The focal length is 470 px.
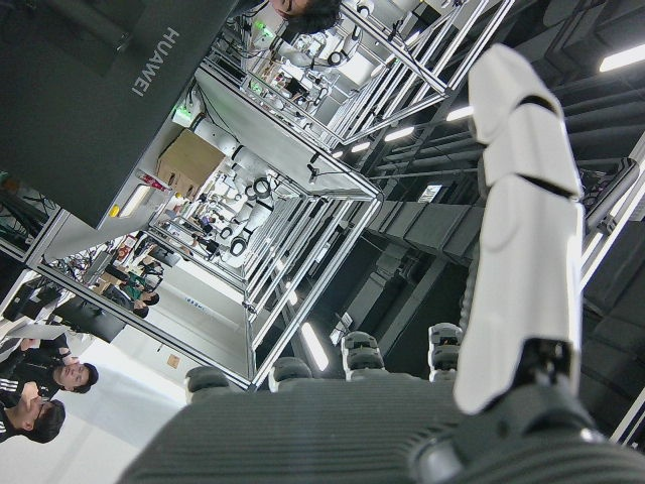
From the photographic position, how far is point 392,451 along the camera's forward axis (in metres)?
0.113

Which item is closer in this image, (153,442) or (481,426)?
(481,426)

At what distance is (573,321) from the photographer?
4.46 inches

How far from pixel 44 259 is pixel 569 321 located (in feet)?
8.170

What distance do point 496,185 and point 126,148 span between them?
0.677 meters

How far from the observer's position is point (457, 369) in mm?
220

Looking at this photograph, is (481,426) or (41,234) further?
(41,234)

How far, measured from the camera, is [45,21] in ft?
2.212

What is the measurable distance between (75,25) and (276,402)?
2.418ft

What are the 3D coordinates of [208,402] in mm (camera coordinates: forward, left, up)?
(131, 32, -44)

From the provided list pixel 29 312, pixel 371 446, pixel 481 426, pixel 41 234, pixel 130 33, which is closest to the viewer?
pixel 481 426

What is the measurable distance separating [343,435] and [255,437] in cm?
2.2

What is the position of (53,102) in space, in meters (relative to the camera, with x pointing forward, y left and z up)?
(0.692, 0.401, 0.212)

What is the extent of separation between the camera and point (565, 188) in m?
0.127

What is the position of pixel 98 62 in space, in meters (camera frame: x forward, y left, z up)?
(0.679, 0.328, 0.267)

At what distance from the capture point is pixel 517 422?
0.294 feet

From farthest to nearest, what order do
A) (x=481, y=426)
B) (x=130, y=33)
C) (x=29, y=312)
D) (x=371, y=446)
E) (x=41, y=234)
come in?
1. (x=29, y=312)
2. (x=41, y=234)
3. (x=130, y=33)
4. (x=371, y=446)
5. (x=481, y=426)

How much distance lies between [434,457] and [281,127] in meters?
2.277

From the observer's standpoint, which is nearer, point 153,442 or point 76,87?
point 153,442

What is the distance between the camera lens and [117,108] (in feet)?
2.266

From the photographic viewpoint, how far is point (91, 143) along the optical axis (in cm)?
70.1

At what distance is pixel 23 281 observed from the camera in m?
2.135
